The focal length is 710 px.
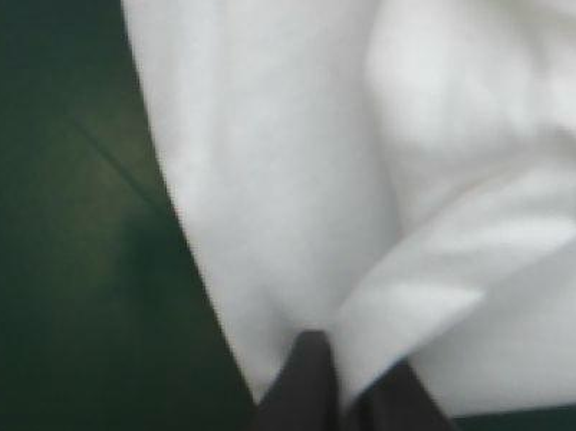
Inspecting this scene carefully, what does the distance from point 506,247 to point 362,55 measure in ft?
0.128

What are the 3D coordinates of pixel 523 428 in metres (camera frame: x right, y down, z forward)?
(0.039, 0.035, 0.115)

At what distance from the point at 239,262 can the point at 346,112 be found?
31mm

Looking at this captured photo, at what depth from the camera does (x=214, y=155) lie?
0.387ft

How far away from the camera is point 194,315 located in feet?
0.395

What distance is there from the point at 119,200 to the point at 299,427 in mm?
51

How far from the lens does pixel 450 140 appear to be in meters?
0.113

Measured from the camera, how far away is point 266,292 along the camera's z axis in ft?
0.392

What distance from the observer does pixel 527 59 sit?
11.1 cm

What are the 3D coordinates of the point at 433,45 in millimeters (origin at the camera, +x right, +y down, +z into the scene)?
(24, -28, 113)

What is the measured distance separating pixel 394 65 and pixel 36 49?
0.184 ft

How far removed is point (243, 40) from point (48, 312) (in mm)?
56

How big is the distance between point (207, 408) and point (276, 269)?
0.089 feet

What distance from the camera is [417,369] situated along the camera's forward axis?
0.375ft

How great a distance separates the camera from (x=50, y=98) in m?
0.115

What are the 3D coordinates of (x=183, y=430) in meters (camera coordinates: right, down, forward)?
(-0.018, 0.037, 0.126)

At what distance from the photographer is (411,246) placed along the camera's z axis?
113 mm

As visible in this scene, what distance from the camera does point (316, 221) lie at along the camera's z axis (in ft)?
0.391
